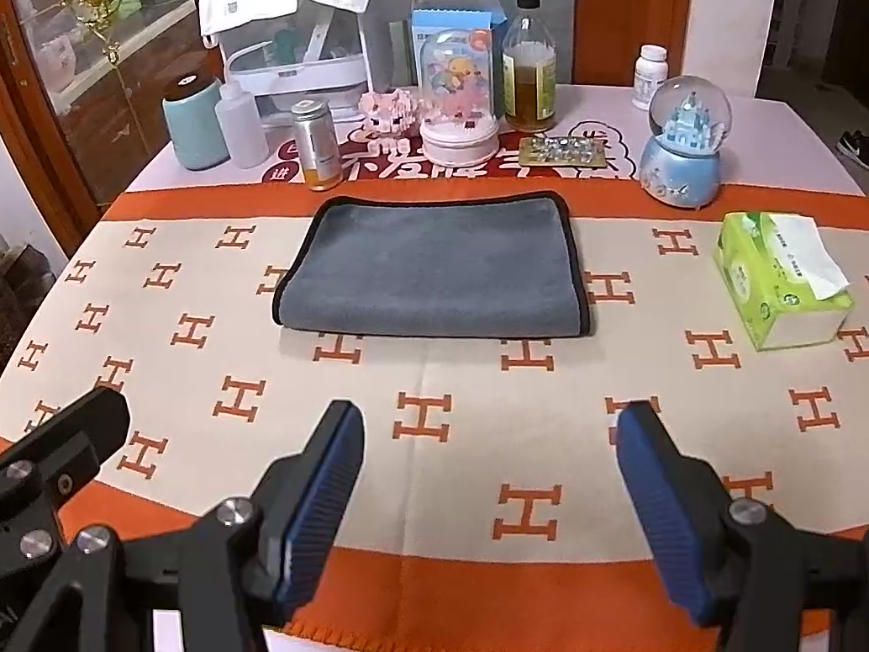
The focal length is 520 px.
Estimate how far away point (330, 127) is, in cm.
60.7
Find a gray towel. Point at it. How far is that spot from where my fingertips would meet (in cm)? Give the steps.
Where the fingertips would meet: pixel (494, 416), depth ≈ 12.9 cm
Gray towel: pixel (494, 267), depth ≈ 51.2 cm
Ahead = object depth - fingertip depth = 51.2 - 12.9 = 38.3 cm
Right of the fingertips ≈ 0.4 cm
Down from the fingertips ≈ -4.4 cm
Straight-line distance = sqrt(ahead^2 + right^2 + down^2) = sqrt(38.3^2 + 0.4^2 + (-4.4)^2) = 38.6 cm
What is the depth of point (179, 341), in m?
0.47
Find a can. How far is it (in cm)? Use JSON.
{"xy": [317, 138], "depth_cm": 60.2}
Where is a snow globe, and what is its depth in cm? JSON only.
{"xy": [690, 112], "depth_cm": 53.9}
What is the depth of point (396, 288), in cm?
49.3
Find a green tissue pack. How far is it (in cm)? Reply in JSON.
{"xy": [788, 290], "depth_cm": 41.1}
